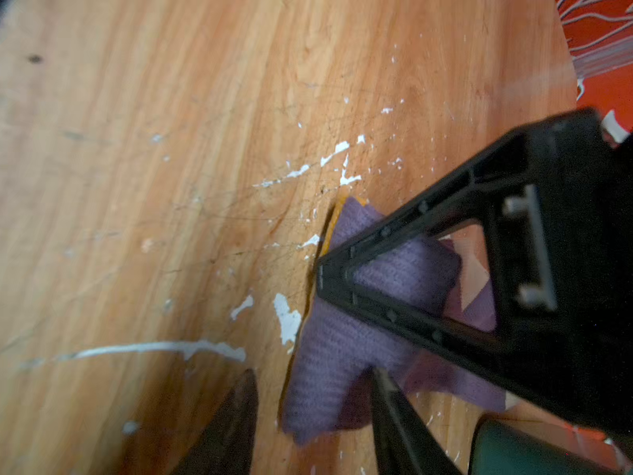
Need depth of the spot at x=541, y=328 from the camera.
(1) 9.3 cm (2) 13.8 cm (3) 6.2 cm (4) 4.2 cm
(3)

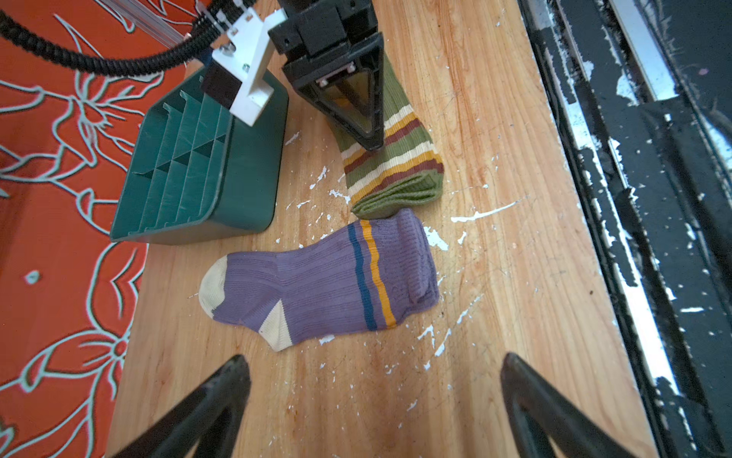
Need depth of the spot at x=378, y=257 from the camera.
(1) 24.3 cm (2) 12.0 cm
(1)

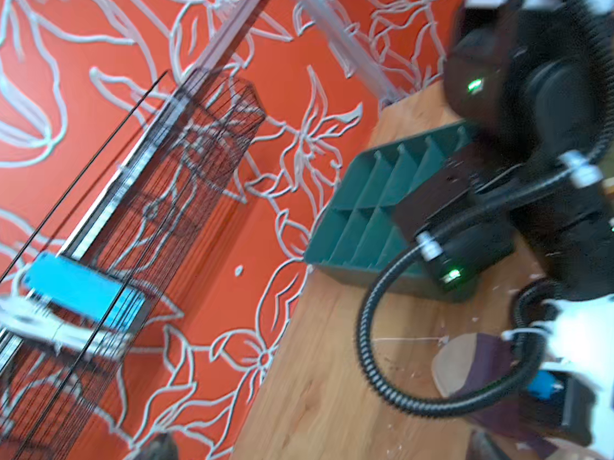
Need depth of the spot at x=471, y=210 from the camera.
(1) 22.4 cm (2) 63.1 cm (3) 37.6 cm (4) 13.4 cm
(1)

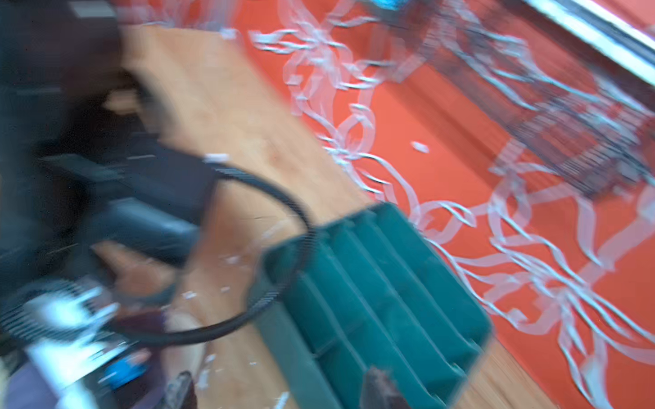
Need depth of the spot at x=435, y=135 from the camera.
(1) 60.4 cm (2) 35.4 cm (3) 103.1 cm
(1)

